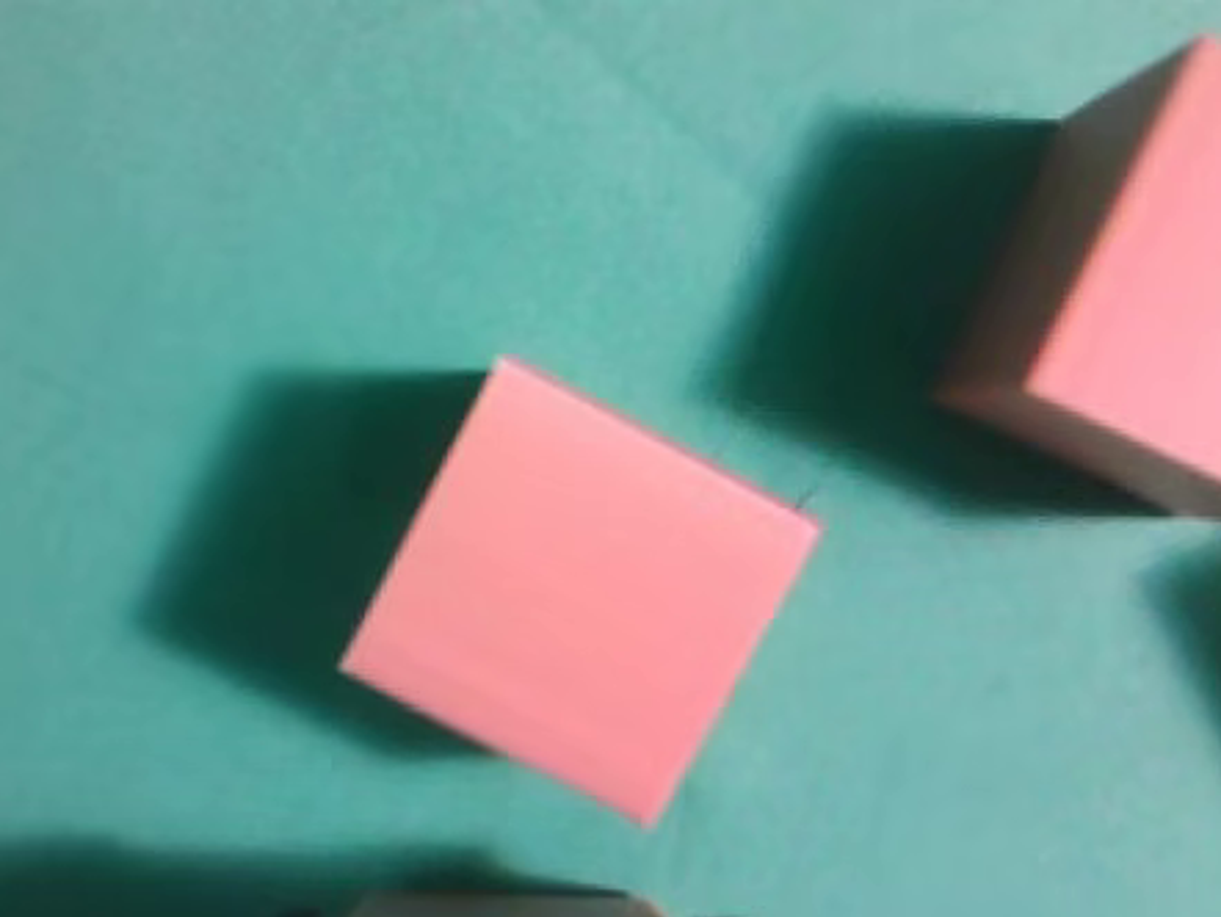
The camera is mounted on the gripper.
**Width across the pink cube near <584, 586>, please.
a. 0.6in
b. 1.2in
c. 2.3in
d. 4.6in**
b.

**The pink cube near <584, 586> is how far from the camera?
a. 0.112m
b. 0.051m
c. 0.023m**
a.

